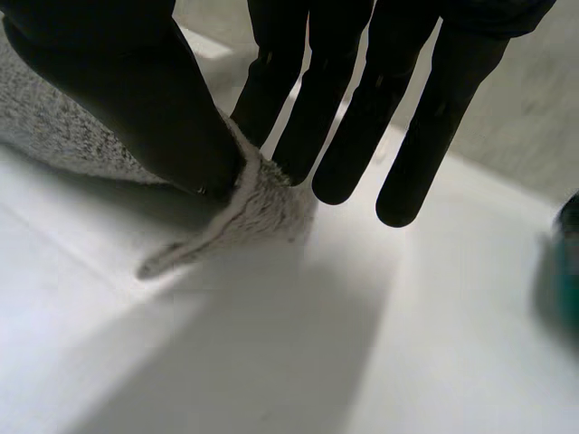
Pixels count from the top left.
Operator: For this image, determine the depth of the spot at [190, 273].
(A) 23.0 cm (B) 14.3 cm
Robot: A
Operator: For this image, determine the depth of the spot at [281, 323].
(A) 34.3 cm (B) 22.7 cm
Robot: B
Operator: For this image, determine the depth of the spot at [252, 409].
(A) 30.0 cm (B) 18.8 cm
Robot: B
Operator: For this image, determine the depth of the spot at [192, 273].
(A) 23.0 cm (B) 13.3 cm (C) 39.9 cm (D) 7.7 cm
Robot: A
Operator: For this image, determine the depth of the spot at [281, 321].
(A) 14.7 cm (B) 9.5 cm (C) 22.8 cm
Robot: C
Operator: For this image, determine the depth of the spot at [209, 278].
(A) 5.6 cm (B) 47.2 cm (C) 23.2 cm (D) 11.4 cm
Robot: C
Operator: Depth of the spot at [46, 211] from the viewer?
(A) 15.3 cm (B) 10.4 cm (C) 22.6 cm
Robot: C
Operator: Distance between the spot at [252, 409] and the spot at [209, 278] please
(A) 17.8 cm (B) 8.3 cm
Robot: B
